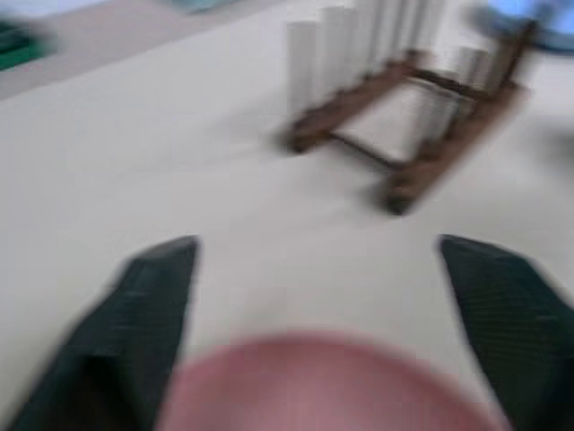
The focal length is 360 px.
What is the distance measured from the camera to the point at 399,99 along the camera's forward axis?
1.171ft

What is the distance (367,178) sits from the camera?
27.4cm

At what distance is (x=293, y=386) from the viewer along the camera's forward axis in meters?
0.161

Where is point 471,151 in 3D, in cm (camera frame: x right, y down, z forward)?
(15.1, -5.4, 29.4)

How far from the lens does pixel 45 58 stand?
41.4cm

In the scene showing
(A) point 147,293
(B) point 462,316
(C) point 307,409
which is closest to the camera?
(A) point 147,293

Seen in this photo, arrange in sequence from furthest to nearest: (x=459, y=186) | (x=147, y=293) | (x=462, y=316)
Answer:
1. (x=459, y=186)
2. (x=462, y=316)
3. (x=147, y=293)

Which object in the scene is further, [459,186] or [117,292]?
[459,186]

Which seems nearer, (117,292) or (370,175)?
(117,292)

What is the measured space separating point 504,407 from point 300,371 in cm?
10.4

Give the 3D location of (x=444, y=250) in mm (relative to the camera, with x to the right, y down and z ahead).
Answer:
(44, 9, 100)

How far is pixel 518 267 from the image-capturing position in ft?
0.239

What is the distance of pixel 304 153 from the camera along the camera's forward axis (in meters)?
0.293

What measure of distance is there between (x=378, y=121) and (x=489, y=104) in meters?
0.097

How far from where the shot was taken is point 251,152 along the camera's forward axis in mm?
291

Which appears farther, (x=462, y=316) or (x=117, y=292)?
(x=462, y=316)

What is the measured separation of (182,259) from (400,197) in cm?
18.6

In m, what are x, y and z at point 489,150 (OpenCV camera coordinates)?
(0.172, -0.057, 0.304)

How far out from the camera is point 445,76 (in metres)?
0.374

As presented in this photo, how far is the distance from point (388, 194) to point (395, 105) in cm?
14.3

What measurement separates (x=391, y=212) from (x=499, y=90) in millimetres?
179

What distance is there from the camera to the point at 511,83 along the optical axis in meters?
0.336

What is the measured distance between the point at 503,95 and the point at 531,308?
0.330 m
